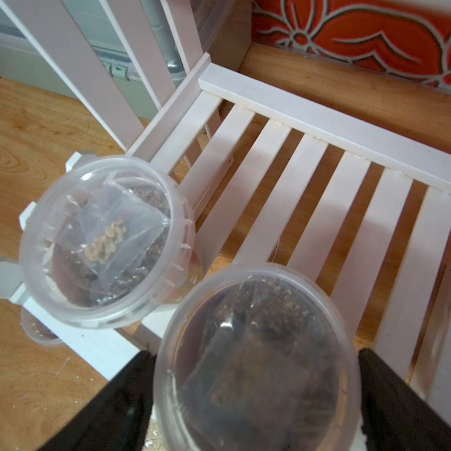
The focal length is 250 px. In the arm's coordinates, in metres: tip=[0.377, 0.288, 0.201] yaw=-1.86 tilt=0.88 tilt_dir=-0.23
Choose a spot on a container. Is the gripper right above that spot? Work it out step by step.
Container: at (258, 370)
Spot straight below the gripper: (255, 364)
Error right in the picture ≈ 0.002 m
Error up in the picture ≈ -0.002 m
Picture right, in the arm's axes = (cos(yaw), sin(yaw)) = (cos(-1.86), sin(-1.86)) = (-0.285, -0.958)
Picture up, in the arm's axes = (-sin(yaw), cos(yaw)) = (0.958, -0.285)
Move = error right × picture right + error up × picture up = 0.002 × (-0.285, -0.958) + (-0.002) × (0.958, -0.285) = (-0.002, -0.001) m
New position = tip + move = (0.377, 0.288) + (-0.002, -0.001) = (0.375, 0.287) m
Length of the move = √((-0.002)² + (-0.001)²) = 0.002 m
Lined up (within 0.02 m)? 0.002 < 0.02, so yes
